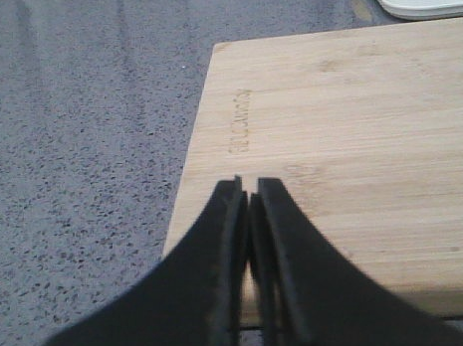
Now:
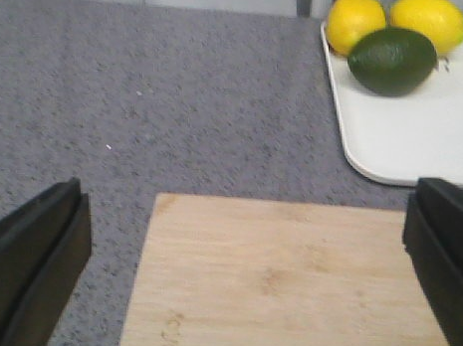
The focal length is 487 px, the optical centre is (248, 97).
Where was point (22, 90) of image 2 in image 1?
[88, 31]
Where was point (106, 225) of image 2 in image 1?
[173, 77]
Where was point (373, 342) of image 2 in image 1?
[435, 79]
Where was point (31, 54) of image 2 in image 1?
[92, 14]
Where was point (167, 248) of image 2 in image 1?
[229, 64]
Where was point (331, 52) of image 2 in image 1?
out of view
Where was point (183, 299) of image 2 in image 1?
[249, 84]
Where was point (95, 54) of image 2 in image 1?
[146, 6]
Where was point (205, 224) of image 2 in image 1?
[260, 50]
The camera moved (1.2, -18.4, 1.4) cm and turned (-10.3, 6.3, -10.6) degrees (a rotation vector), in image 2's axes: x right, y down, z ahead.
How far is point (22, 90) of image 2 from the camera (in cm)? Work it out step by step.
In image 1: (88, 31)
Lens distortion: small
Without the rotation = (88, 31) rotated by (10.3, -6.3, 10.6) degrees = (42, -103)
Disparity in y = -103 − 90 = -193 px
Pixels from centre = -103 − 97 = -200 px
Depth = (focal length × move down − pixels from centre × move ahead) / disparity = (487 × (-18.4) − (-200) × 1.4) / (-193) = (-8960.8 − (-280)) / (-193) = -8680.8 / (-193) = 45.0 cm
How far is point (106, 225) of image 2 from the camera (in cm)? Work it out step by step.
In image 1: (173, 77)
Lens distortion: small
Without the rotation = (173, 77) rotated by (10.3, -6.3, 10.6) degrees = (128, -33)
Disparity in y = -33 − 225 = -258 px
Pixels from centre = -33 − 97 = -130 px
Depth = (focal length × move down − pixels from centre × move ahead) / disparity = (487 × (-18.4) − (-130) × 1.4) / (-258) = (-8960.8 − (-182)) / (-258) = -8778.8 / (-258) = 34.0 cm
